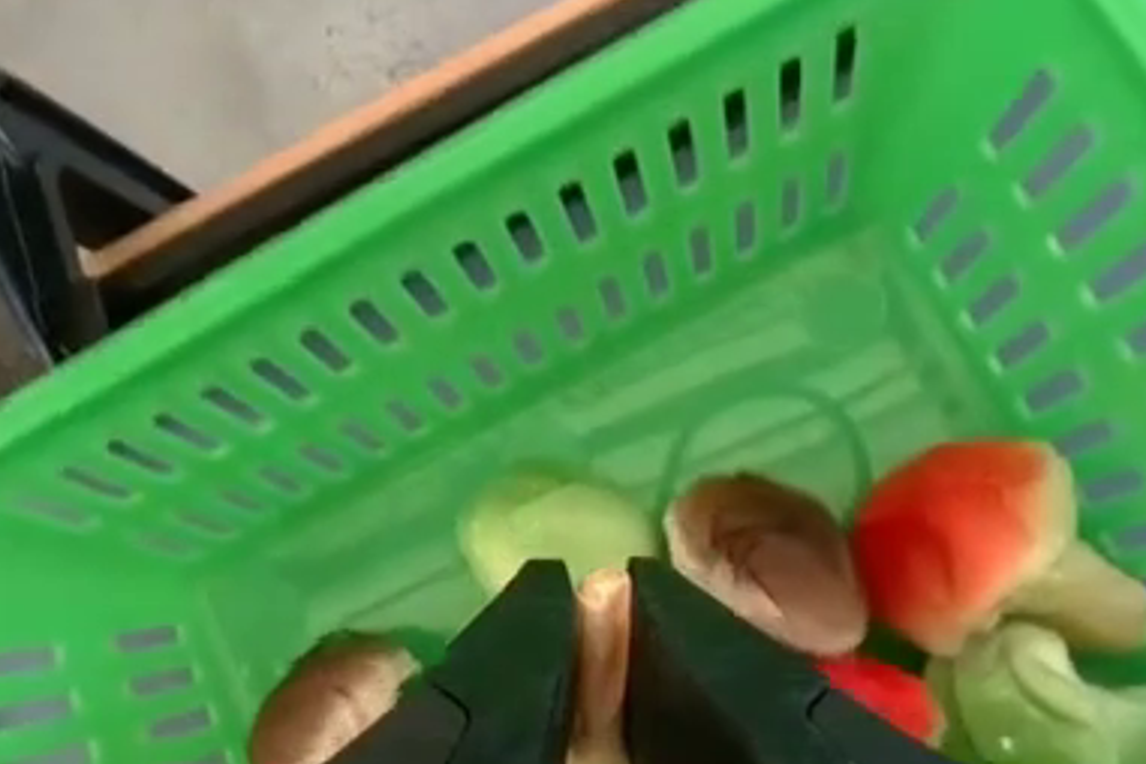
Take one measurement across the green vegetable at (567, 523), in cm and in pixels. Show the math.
True size ≈ 2.6 cm
Opposite edges: (460, 535), (648, 514)
Size in the image = √((648 - 460)² + (535 - 514)²) = 189 px
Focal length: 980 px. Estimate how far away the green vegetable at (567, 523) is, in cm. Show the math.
Depth = focal length · true size / size in the image = 980 · 2.6 / 189 = 13.5 cm
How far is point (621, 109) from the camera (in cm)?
10.3
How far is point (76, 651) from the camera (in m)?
0.133
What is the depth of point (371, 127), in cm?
16.6
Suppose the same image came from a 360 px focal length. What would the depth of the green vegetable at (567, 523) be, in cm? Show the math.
Depth = focal length · true size / size in the image = 360 · 2.6 / 189 = 5.0 cm
